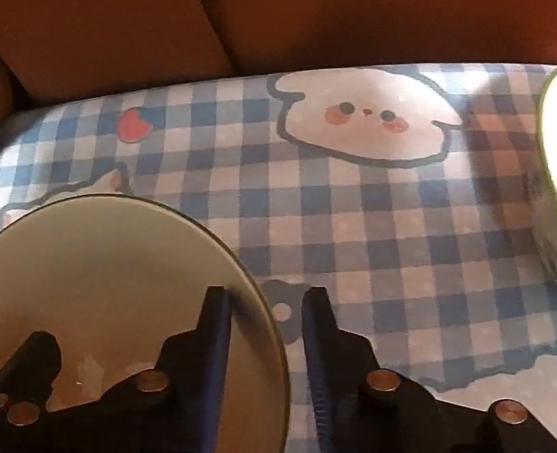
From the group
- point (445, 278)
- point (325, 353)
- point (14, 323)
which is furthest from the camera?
point (445, 278)

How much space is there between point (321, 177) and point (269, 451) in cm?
13.6

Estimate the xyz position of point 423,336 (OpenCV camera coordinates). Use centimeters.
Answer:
(6.2, 4.8, 16.8)

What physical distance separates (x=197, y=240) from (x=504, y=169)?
0.539 ft

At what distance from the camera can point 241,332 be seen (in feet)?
0.373

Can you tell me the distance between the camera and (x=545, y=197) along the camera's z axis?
0.407 ft

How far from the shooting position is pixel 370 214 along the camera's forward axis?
19.4 cm

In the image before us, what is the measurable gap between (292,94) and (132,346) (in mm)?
156

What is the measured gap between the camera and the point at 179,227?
0.124 meters

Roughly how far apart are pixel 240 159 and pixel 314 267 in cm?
6.9

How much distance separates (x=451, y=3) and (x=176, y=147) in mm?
170

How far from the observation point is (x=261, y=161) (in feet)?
0.688

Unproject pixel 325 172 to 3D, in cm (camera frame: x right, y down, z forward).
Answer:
(2.3, -2.6, 20.4)

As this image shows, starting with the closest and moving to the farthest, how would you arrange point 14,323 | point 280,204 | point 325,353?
point 325,353 < point 14,323 < point 280,204

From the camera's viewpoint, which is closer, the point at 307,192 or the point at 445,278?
the point at 445,278

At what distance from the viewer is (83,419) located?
0.221ft

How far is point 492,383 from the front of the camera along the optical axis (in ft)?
0.511

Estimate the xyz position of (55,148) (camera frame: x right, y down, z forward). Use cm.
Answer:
(-13.5, -4.6, 22.6)

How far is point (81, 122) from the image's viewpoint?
23.0 cm

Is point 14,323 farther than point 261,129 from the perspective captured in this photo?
No

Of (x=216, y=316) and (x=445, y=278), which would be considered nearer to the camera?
(x=216, y=316)

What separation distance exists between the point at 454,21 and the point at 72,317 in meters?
0.237

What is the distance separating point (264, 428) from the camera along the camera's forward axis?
101mm
